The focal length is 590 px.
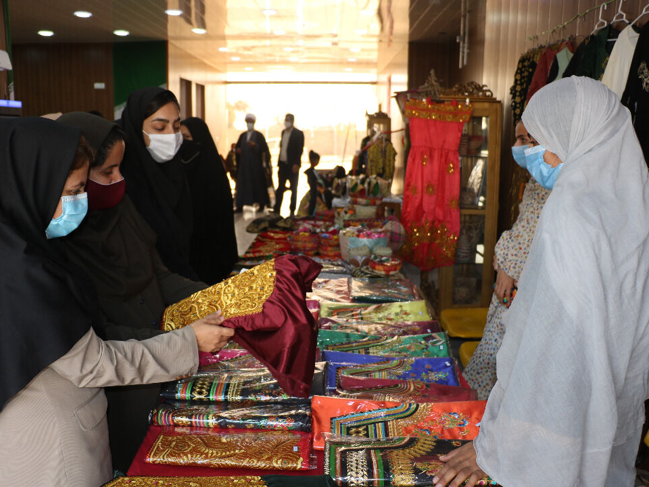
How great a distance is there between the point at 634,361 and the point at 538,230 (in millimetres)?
341

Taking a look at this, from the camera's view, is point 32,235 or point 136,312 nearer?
point 32,235

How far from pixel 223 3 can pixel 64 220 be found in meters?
6.78

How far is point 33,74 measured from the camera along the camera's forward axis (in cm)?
1086

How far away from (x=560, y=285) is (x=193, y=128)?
336 centimetres

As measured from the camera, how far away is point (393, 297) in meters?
2.63

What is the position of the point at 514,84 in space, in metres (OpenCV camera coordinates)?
(1.37, -1.14, 4.25)

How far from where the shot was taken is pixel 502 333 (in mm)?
2500

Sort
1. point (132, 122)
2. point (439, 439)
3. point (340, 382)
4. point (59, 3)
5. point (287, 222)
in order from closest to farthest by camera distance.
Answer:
point (439, 439) < point (340, 382) < point (132, 122) < point (287, 222) < point (59, 3)

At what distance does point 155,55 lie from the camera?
10689 mm

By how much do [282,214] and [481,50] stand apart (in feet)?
17.1

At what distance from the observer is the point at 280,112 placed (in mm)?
19683

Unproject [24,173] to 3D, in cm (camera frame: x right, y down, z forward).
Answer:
(-61, -14, 118)

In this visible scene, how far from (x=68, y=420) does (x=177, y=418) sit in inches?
11.6

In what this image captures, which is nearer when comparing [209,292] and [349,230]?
[209,292]

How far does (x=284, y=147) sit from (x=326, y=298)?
26.7 feet

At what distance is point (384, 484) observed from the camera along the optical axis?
1.21m

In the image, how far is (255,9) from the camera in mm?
7710

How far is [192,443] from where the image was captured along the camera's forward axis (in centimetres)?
139

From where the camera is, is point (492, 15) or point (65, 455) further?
point (492, 15)

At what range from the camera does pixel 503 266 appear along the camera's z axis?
8.39 feet

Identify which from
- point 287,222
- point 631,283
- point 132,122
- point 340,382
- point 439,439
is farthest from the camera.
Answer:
point 287,222

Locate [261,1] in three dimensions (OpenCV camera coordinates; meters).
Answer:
(-0.78, -2.96, 7.19)
